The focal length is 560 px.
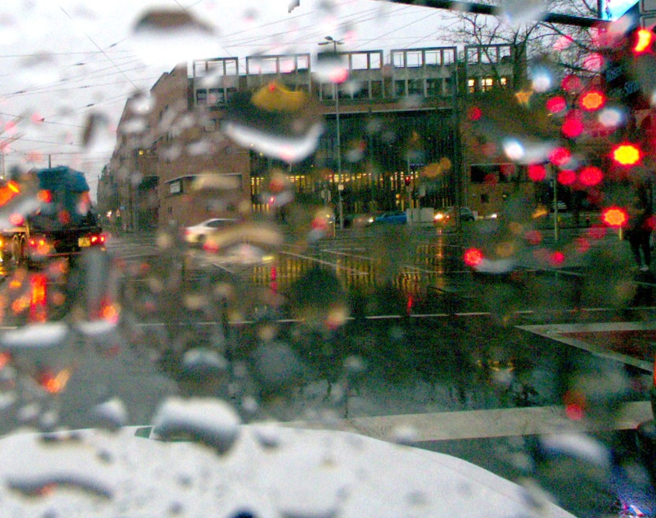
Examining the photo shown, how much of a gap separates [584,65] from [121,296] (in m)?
14.0

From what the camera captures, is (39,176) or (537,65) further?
(39,176)

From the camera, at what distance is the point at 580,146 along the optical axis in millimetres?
15059

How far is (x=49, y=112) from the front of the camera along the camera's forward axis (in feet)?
54.4

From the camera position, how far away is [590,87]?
1478 cm

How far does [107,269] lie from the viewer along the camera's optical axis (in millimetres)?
17640

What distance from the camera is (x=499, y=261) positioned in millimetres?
19468

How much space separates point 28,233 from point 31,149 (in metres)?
2.74

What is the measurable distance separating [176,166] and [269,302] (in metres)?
61.9

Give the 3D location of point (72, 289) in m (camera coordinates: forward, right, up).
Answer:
(17.50, -8.49, -1.11)

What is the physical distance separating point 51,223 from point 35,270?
2043mm

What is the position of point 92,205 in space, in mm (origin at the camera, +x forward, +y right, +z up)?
(17942, -8017, 1732)

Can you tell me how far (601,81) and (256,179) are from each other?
5391 centimetres

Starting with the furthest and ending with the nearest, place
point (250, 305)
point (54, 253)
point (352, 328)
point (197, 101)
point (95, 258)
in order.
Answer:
point (197, 101) → point (352, 328) → point (95, 258) → point (54, 253) → point (250, 305)

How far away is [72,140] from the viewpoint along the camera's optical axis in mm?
17021

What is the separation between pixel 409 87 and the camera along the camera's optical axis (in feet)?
226

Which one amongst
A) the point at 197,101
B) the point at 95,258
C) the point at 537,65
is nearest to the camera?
the point at 537,65

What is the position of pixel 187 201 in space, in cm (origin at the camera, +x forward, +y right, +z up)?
(6460, -1660, 649)

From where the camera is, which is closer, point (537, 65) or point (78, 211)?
point (537, 65)

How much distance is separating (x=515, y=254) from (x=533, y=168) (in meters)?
6.92

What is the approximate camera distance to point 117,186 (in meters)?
18.1

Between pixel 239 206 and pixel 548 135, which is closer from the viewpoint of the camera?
pixel 548 135

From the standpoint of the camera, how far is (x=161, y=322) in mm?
7829
